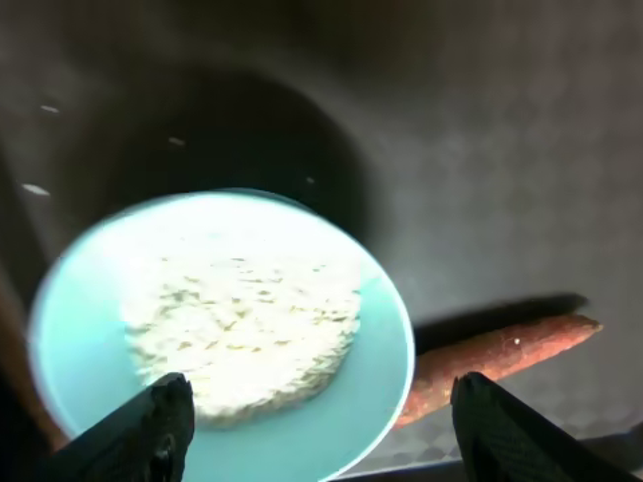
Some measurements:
**Question:** how much further does the gripper need to advance to be level with the small light blue bowl at (x=304, y=442)
**Answer:** About 0.05 m, forward only.

**Question:** Say the move that gets the fingers lined up with the small light blue bowl at (x=304, y=442).
**Answer:** Approximately 0.01 m left and 0.07 m down.

